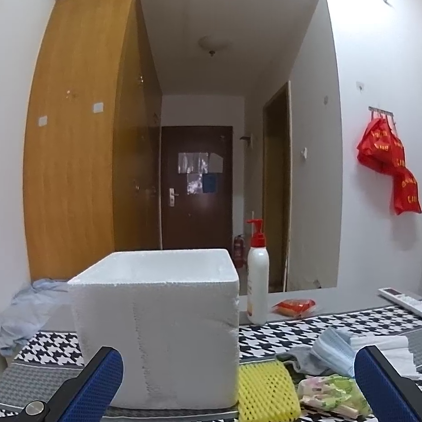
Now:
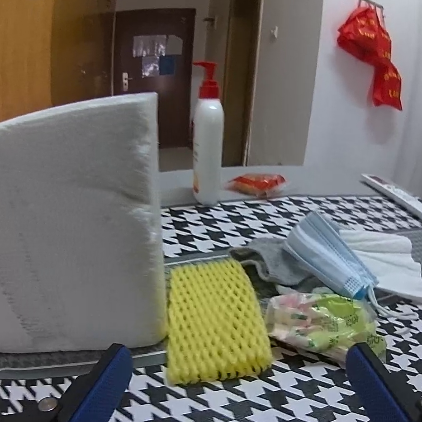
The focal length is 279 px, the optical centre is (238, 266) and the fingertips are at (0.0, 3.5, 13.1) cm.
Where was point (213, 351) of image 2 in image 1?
[266, 408]
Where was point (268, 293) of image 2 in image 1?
[300, 379]
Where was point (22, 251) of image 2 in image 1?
[164, 346]
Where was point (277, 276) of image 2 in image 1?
[306, 370]
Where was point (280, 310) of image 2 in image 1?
[306, 386]
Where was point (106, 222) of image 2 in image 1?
[216, 336]
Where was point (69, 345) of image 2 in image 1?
[174, 405]
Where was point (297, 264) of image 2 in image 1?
[320, 362]
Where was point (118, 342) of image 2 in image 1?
[207, 404]
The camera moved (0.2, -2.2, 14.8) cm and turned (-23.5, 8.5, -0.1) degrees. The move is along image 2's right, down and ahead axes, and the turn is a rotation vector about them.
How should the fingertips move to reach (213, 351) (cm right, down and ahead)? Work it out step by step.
Same point in image 1: (266, 408)
Lens distortion: too large to triangulate
Depth ≈ 17.4 cm
Right of the camera ≈ -1.6 cm
Down from the camera ≈ 5.5 cm
Offset = (right, down, depth) - fingertips = (-1.6, 5.5, 17.4) - (0.0, 3.5, 13.1) = (-1.6, 2.0, 4.3) cm
Is that point where the fingertips would close? no
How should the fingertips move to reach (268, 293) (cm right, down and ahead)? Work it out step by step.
Same point in image 1: (300, 379)
Lens distortion: too large to triangulate
Depth ≈ 24.7 cm
Right of the camera = (x - centre x) · depth / focal length = (268 - 238) · 24.7 / 279 = 2.7 cm
Down from the camera = (y - centre y) · depth / focal length = (293 - 266) · 24.7 / 279 = 2.4 cm
Offset = (right, down, depth) - fingertips = (2.7, 2.4, 24.7) - (0.0, 3.5, 13.1) = (2.7, -1.1, 11.6) cm
Is that point where the fingertips would close? no
